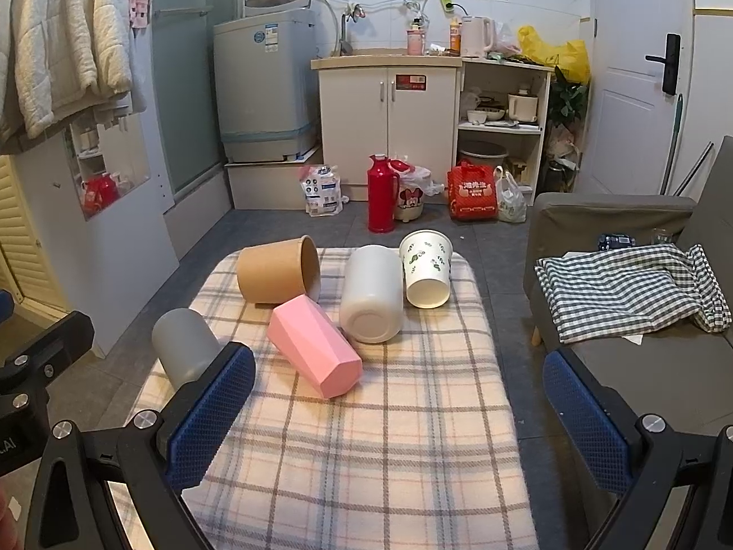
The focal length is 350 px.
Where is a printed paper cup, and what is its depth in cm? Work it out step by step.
Position in the image: (428, 267)
Opposite edges: (426, 229), (426, 309)
Size in the image = 309 - 229 = 80 px
Real size ~ 10.4 cm
Distance = focal length * real size / size in the image = 350 * 10.4 / 80 = 45.5 cm
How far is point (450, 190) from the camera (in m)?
1.719
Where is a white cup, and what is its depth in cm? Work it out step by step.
Position in the image: (371, 293)
Opposite edges: (343, 291), (403, 297)
Size in the image = sqrt((403 - 343)**2 + (297 - 291)**2) = 60 px
Real size ~ 6.7 cm
Distance = focal length * real size / size in the image = 350 * 6.7 / 60 = 39.1 cm
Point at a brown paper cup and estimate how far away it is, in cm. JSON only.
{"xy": [279, 270], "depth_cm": 38.9}
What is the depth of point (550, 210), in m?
0.887
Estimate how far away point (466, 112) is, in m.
1.805
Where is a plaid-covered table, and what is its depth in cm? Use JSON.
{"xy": [378, 486], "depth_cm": 23.8}
